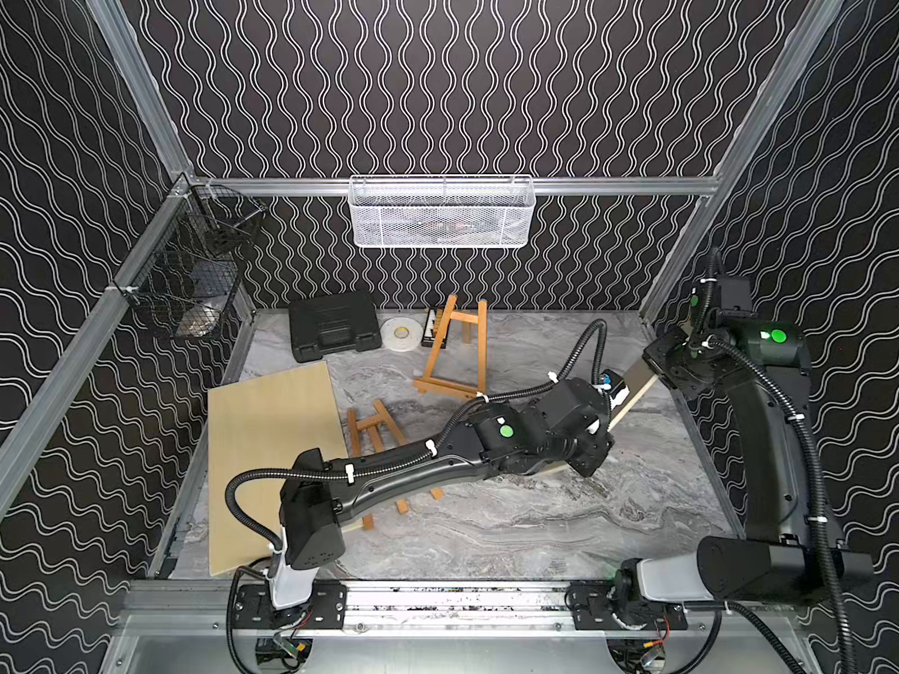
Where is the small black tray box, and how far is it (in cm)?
(426, 340), 114.3 cm
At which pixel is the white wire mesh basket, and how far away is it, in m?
(463, 207), 0.611 m
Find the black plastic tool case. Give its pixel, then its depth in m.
(319, 326), 1.120 m
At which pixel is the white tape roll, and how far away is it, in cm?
(398, 333), 117.9 cm
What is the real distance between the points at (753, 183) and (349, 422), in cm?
100.8
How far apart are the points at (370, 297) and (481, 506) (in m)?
0.644
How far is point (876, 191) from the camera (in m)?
0.612
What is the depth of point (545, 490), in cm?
90.5
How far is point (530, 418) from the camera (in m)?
0.534
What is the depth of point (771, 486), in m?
0.421
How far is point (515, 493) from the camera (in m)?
0.901
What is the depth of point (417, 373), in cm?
108.4
